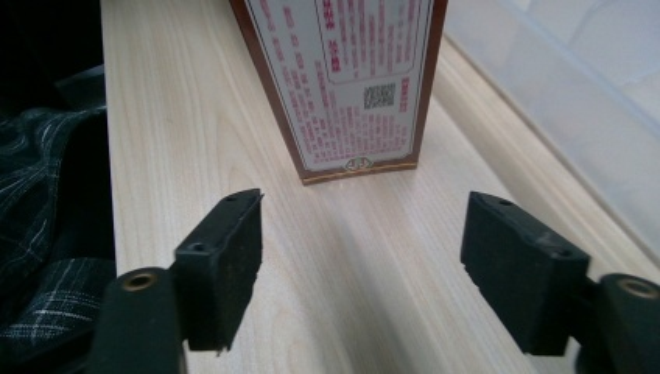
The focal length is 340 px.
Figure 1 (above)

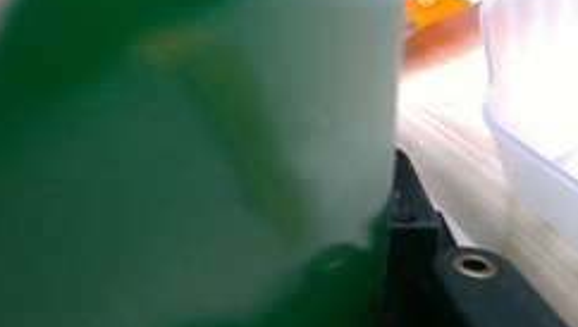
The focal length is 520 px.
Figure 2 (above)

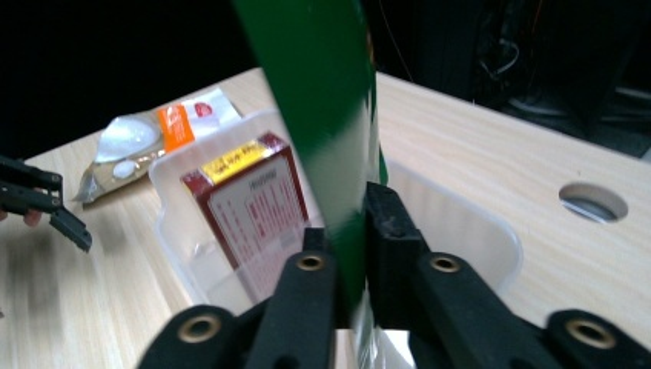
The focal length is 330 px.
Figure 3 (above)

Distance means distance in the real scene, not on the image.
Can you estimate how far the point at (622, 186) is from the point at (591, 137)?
I'd say 53.8 inches.

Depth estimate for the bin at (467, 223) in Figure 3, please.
That's 7.6 inches.

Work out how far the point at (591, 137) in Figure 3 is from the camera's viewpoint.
53.8 inches from the camera.

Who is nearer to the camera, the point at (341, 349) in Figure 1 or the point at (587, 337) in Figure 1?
It looks like the point at (587, 337) in Figure 1 is nearer.

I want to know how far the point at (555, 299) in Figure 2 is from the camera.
I'd say 7.8 inches.

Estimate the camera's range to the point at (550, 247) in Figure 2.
Looks like 8.5 inches.

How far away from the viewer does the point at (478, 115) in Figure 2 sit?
It's 11.6 inches away.

